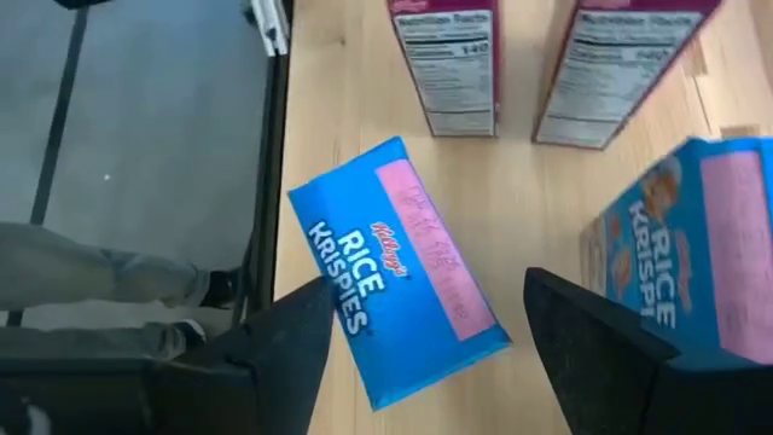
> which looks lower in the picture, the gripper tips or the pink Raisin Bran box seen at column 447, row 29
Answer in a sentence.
In the picture, the gripper tips appear lower than the pink Raisin Bran box seen at column 447, row 29.
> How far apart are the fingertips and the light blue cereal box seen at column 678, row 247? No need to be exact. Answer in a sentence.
Measured at the fingertips, my distance to the light blue cereal box seen at column 678, row 247 is 3 inches.
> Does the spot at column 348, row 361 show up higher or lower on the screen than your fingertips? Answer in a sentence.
In the photo, the spot at column 348, row 361 appears lower than the fingertips.
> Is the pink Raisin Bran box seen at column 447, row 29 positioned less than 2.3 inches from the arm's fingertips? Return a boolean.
false
